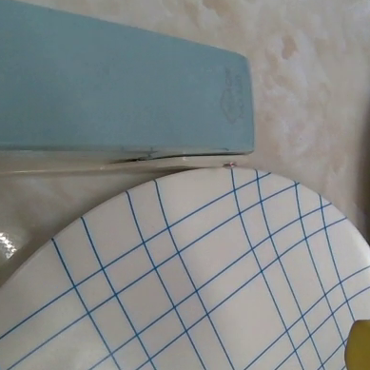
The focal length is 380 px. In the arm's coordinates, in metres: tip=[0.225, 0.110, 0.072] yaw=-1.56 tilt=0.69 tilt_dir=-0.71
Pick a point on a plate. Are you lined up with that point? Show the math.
Plate: at (193, 302)
Spot straight below the gripper: (87, 292)
Gap right in the picture ≈ 0.049 m
Gap up in the picture ≈ -0.009 m
Picture right, in the arm's axes = (cos(yaw), sin(yaw)) = (cos(-1.56), sin(-1.56)) = (0.011, -1.000)
Picture up, in the arm's axes = (-sin(yaw), cos(yaw)) = (1.000, 0.011)
Move = gap right × picture right + gap up × picture up = 0.049 × (0.011, -1.000) + (-0.009) × (1.000, 0.011) = (-0.008, -0.049) m
Goal = tip + move = (0.225, 0.110) + (-0.008, -0.049) = (0.217, 0.061) m
Distance to move = √((-0.008)² + (-0.049)²) = 0.050 m
Lined up (within 0.02 m)? 0.050 ≥ 0.02, so no
